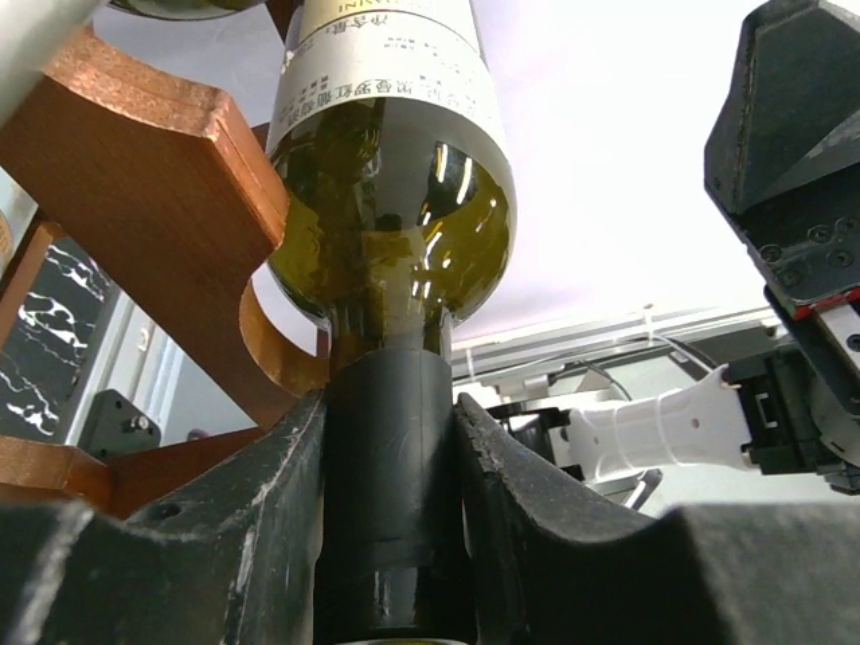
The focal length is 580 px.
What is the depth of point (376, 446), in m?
0.11
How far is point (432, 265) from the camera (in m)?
0.14
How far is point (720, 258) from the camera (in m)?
0.65
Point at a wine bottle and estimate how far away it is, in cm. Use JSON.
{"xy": [387, 262], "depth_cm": 13.6}
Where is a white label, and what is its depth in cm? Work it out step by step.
Position in the image: (375, 54)
Edges: (281, 80), (491, 80)
Apparent size = 491 - 281 = 210 px
Actual size ≈ 5.8 cm
Depth = focal length × actual size / apparent size = 580 × 5.8 / 210 = 16.0 cm
